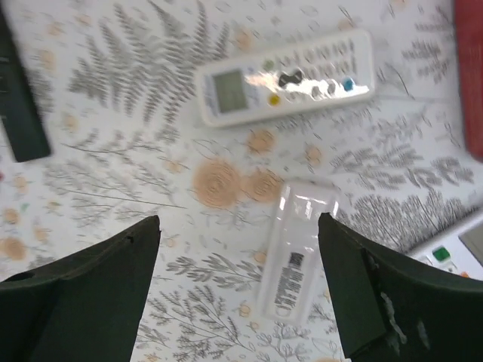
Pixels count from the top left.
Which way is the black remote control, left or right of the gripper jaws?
left
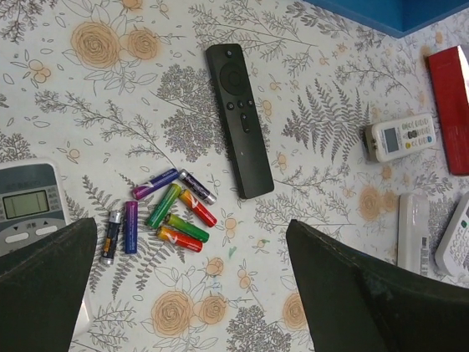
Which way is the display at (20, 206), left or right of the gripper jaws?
left
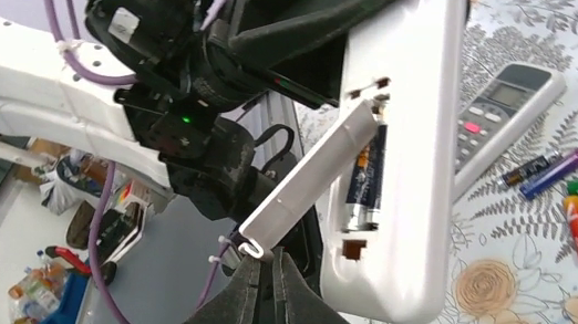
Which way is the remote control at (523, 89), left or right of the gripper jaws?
right
